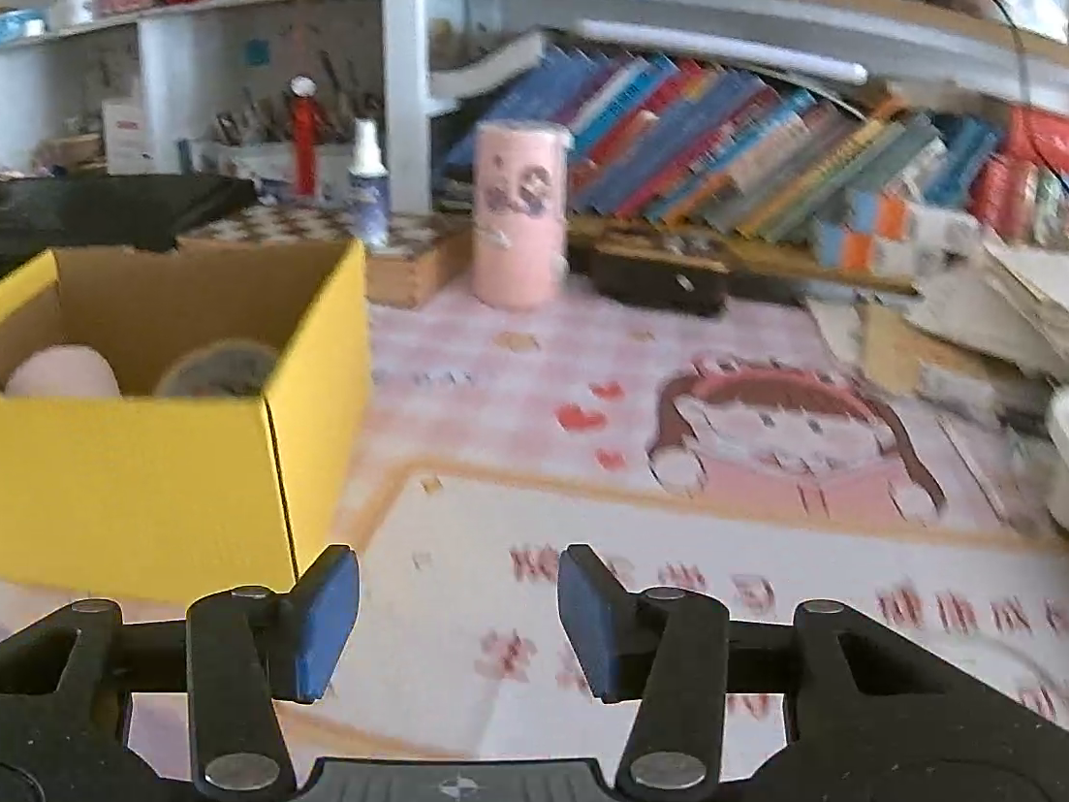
Prompt: Looking at the picture, what's the actual width of the pink cup located at (x=519, y=157)?
Response: 8.0 cm

Prompt: Need to know the nearer one: the pink cup located at (x=519, y=157) or the box located at (x=132, y=495).
Response: the box

Prompt: The pink cup located at (x=519, y=157): how long?
Response: 16.9 cm

Prompt: How far is the pink cup located at (x=519, y=157) to the box located at (x=132, y=495)?
Response: 43.8 cm

